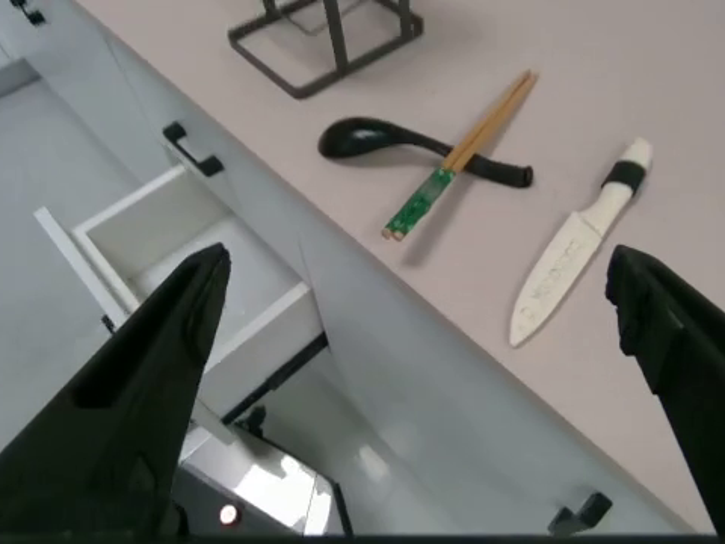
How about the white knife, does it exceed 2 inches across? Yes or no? no
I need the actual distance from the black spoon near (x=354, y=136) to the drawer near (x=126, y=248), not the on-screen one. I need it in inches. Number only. 22
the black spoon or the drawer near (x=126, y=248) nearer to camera black spoon
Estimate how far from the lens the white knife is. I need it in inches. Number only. 13
